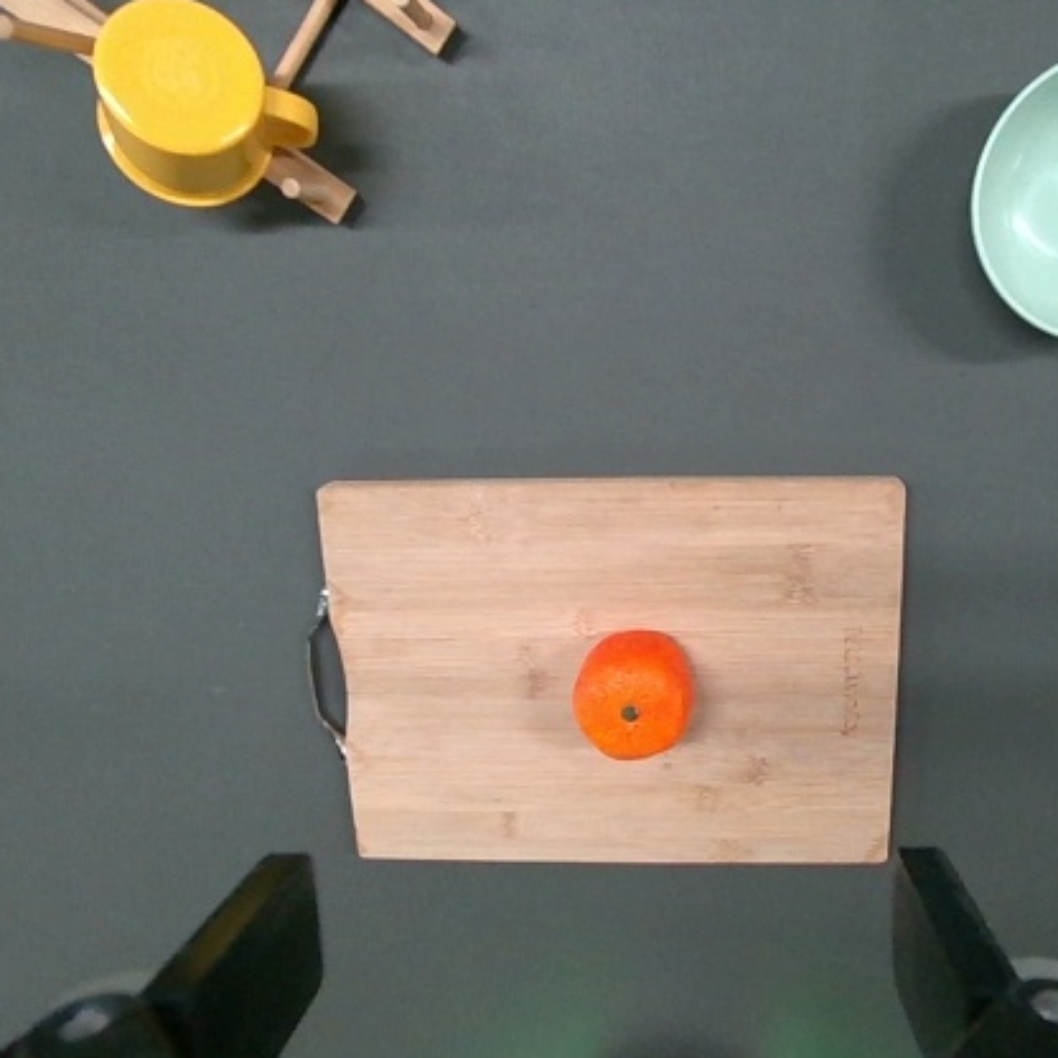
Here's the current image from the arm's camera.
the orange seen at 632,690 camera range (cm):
52.2
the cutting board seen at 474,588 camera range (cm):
57.0
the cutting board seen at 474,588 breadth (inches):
12.8
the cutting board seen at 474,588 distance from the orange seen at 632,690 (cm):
11.7
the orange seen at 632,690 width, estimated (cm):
6.4
